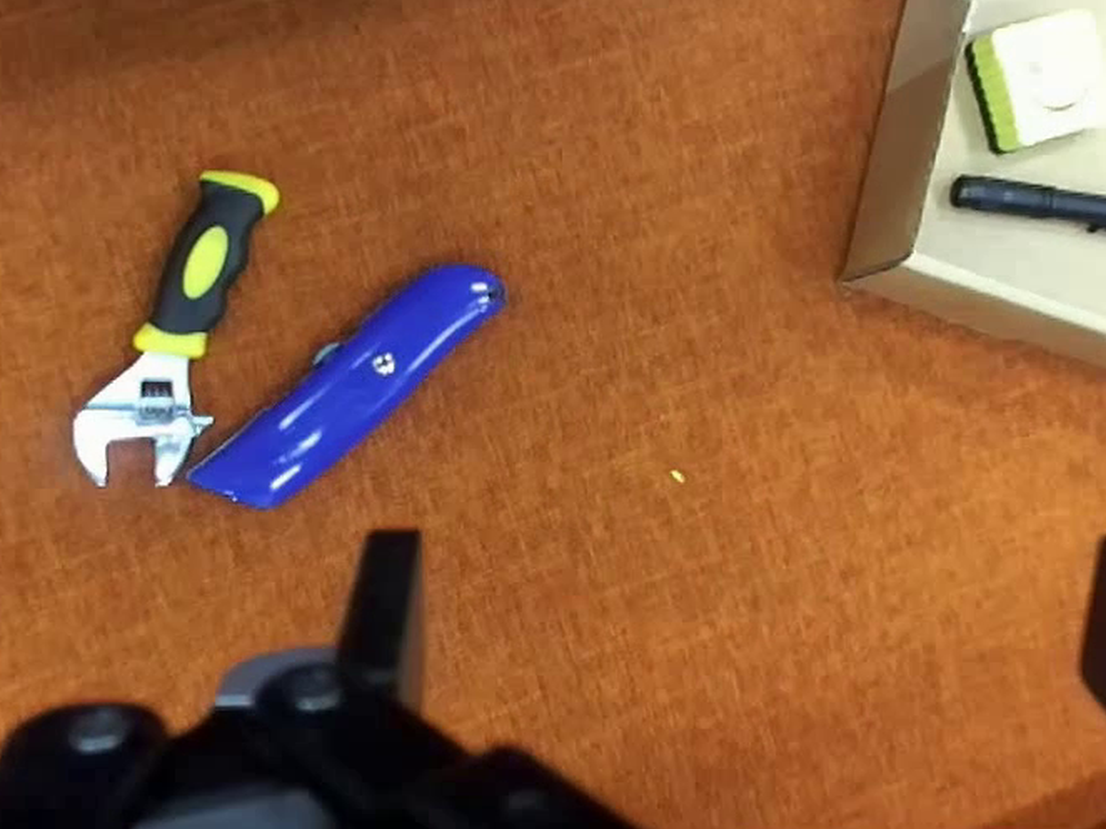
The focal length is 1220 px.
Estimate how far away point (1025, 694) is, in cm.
53.7
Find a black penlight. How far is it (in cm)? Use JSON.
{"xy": [1078, 211], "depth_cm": 52.9}
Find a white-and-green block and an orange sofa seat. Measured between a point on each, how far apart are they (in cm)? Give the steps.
White-and-green block: at (1050, 80), depth ≈ 52.5 cm
Orange sofa seat: at (638, 120), depth ≈ 50.9 cm
Difference in the image plane ≈ 17.9 cm
Depth difference = 52.5 - 50.9 = 1.6 cm
Straight-line distance = √(difference in the image plane² + depth difference²) = √(17.9² + 1.6²) = 18.0 cm
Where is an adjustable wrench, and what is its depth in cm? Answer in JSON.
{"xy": [204, 264], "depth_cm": 44.7}
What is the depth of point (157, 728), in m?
0.110
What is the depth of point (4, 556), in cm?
44.5
